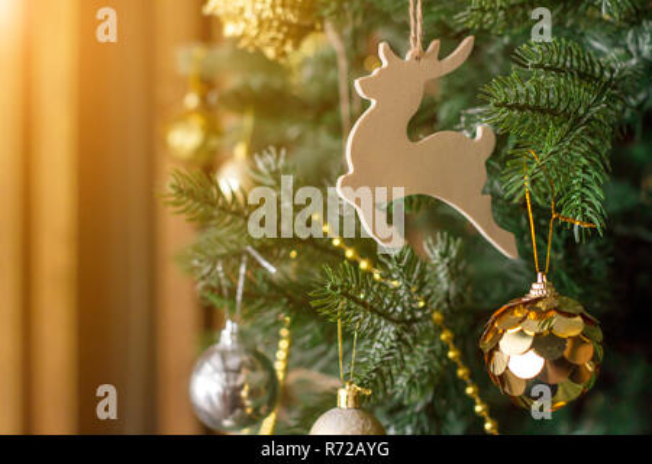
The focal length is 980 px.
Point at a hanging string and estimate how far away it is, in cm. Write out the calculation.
Pixel: (552, 213)
Opposite edges: (533, 151), (546, 273)
Apparent size = √((546 − 533)² + (273 − 151)²) = 123 px
Actual size ≈ 6.6 cm
Depth = focal length × actual size / apparent size = 980 × 6.6 / 123 = 52.6 cm
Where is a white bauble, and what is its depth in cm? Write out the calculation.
Pixel: (347, 422)
Opposite edges: (315, 422), (381, 424)
Apparent size = √((381 − 315)² + (424 − 422)²) = 66 px
Actual size ≈ 3.7 cm
Depth = focal length × actual size / apparent size = 980 × 3.7 / 66 = 54.9 cm
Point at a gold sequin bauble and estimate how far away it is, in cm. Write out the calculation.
Pixel: (542, 347)
Opposite edges: (484, 331), (600, 363)
Apparent size = √((600 − 484)² + (363 − 331)²) = 120 px
Actual size ≈ 6.3 cm
Depth = focal length × actual size / apparent size = 980 × 6.3 / 120 = 51.5 cm
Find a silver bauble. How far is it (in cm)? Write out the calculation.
Pixel: (232, 384)
Opposite edges: (229, 321), (233, 429)
Apparent size = √((233 − 229)² + (429 − 321)²) = 108 px
Actual size ≈ 7.3 cm
Depth = focal length × actual size / apparent size = 980 × 7.3 / 108 = 66.2 cm
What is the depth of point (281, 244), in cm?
63.9
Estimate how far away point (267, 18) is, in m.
0.669
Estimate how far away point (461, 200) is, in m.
0.564
